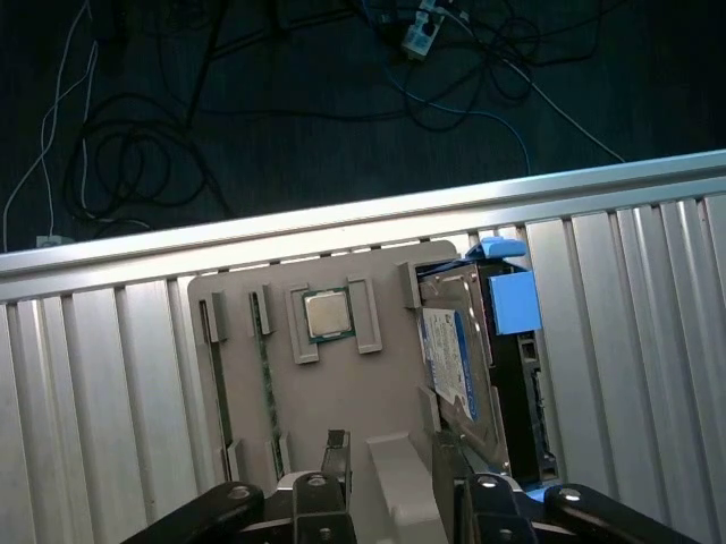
(1) open gripper how much for the processor chip near x=329, y=317? Reply in plain English.
Solution: Width-wise, the processor chip near x=329, y=317 comes in at 1.3 inches.
(2) How far is the processor chip near x=329, y=317 from where the picture was taken? Reply in plain English.
Solution: The processor chip near x=329, y=317 has a depth from the camera of 13.1 inches.
